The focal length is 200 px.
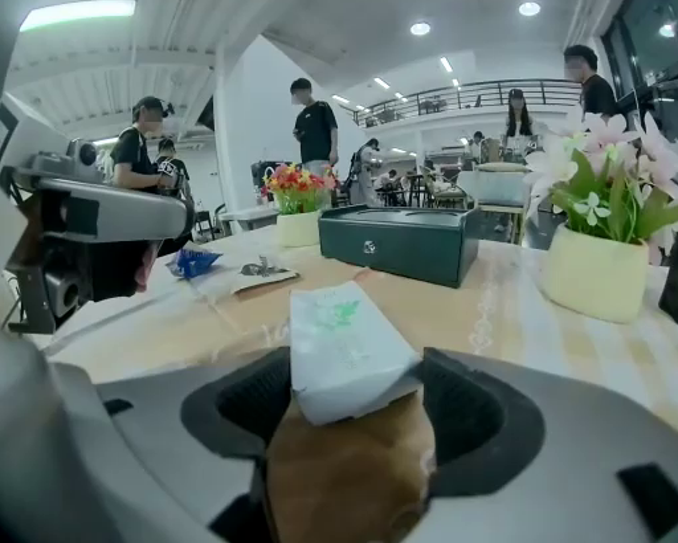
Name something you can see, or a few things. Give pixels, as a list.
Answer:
- packet (333,339)

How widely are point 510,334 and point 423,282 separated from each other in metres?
0.115

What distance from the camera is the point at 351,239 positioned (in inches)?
11.65

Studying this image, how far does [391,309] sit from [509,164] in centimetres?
142.0

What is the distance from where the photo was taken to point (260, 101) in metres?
2.191

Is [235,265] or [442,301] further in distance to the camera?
[235,265]

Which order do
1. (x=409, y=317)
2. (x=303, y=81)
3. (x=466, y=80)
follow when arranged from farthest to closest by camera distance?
(x=466, y=80), (x=303, y=81), (x=409, y=317)

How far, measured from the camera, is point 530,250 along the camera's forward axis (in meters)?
0.257

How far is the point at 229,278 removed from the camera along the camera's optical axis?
319mm

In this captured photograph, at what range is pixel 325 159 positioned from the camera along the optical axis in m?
2.028

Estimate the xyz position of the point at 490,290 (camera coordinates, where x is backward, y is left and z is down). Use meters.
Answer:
(-0.191, -0.170, 0.025)

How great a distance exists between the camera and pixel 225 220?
165.2 centimetres

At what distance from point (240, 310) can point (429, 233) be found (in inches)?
9.23

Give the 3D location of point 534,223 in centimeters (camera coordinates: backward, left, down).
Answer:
(-109.9, -149.2, -33.7)

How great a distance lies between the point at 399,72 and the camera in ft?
14.737

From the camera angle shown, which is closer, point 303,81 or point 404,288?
point 404,288

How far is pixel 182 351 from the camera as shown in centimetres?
16.1

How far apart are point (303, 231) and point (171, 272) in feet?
0.943
